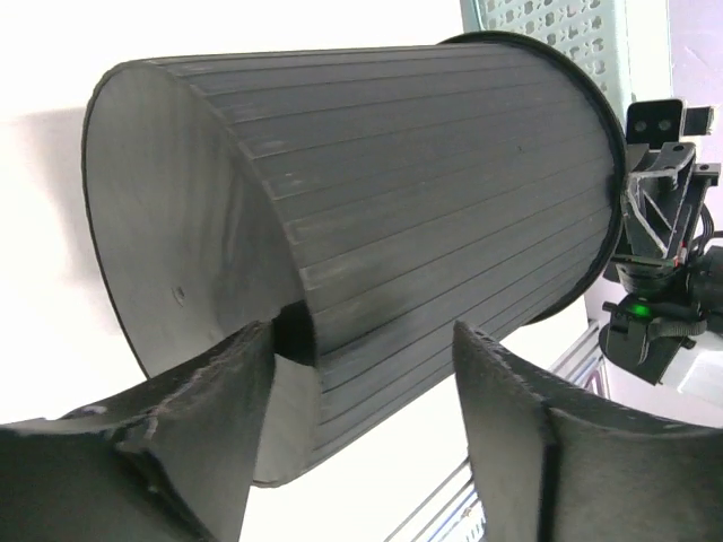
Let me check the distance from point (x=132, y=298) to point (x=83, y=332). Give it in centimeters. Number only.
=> 10.0
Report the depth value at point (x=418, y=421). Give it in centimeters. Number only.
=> 49.7
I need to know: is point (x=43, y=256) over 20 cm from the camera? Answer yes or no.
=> Yes.
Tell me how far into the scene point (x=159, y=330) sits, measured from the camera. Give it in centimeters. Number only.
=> 21.1
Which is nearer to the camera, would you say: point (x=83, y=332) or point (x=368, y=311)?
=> point (x=368, y=311)
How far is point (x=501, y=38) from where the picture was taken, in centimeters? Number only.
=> 28.6
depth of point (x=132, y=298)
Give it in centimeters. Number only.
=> 22.0
